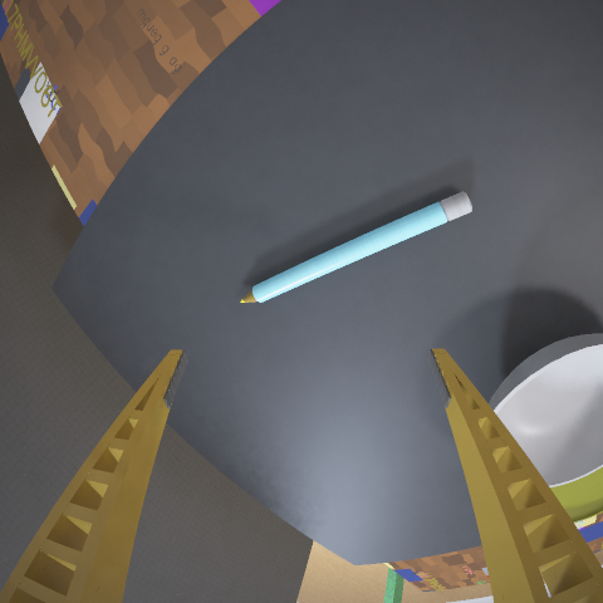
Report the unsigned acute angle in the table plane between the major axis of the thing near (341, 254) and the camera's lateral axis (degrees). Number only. 31
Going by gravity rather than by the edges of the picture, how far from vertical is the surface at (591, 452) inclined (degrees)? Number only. 23
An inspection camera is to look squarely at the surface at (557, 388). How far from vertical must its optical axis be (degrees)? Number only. 0
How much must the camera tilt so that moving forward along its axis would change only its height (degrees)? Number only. 32
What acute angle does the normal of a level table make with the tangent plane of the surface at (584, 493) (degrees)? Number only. 90
